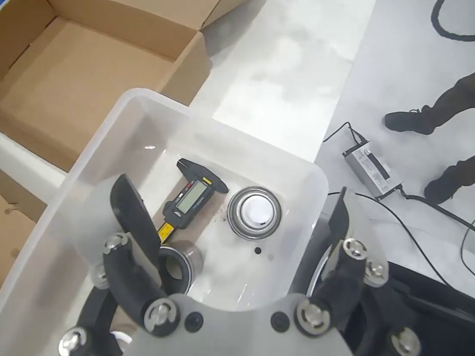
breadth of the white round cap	1.4 inches
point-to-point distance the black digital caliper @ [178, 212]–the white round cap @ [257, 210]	3.5 inches
